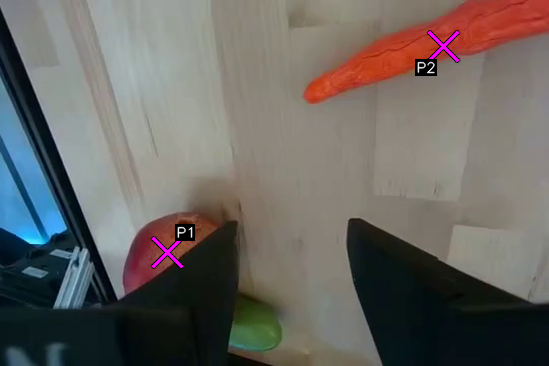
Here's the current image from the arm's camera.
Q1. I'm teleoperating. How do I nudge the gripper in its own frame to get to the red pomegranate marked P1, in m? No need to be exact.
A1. 0.07 to the left; 0.06 down; 0.09 forward

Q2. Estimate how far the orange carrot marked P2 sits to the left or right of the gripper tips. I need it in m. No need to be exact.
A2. 0.07 to the right

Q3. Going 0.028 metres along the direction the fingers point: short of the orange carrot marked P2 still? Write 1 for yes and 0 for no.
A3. 1

